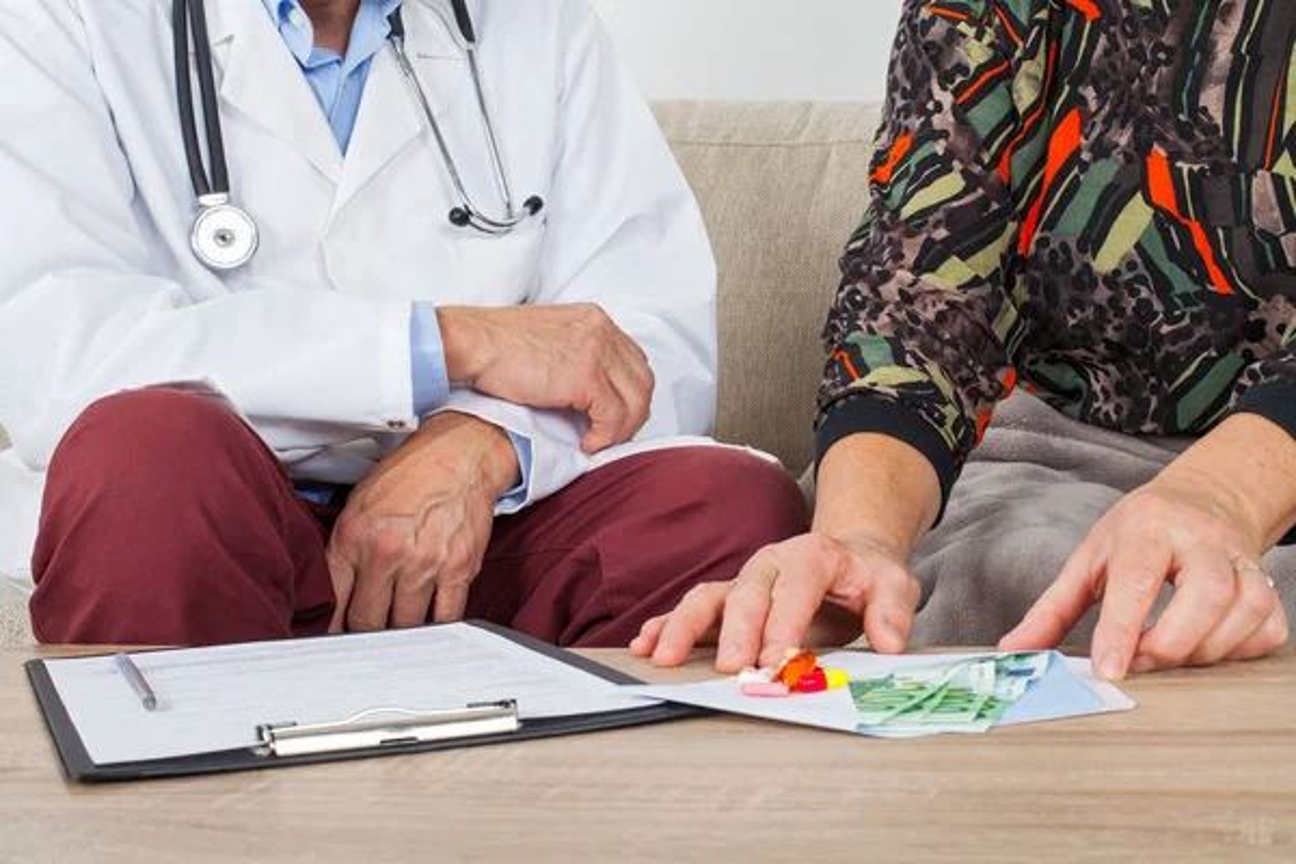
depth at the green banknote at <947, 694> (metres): 1.30
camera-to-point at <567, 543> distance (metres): 2.04
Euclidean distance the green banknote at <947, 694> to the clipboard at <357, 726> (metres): 0.29
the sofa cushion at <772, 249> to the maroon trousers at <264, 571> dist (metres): 1.02
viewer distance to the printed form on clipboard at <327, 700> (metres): 1.29
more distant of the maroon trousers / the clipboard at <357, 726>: maroon trousers
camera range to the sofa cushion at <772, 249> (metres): 2.64
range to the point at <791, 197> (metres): 2.67
